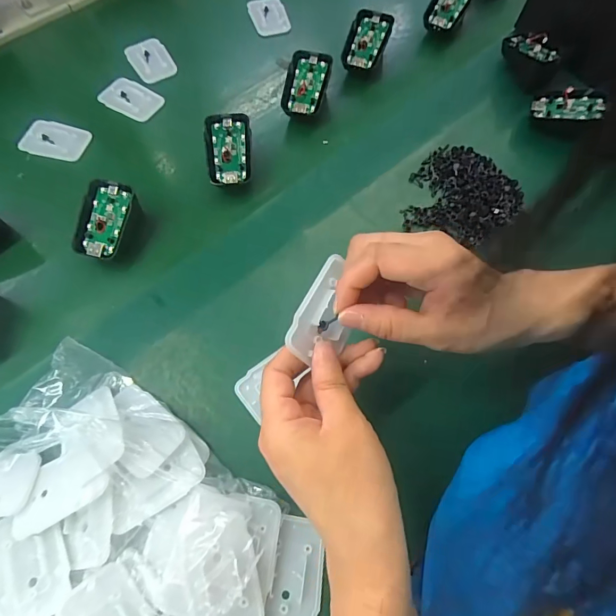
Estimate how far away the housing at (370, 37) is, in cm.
44.2
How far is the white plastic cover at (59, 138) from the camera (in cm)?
41.6
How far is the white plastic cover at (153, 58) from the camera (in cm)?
46.2
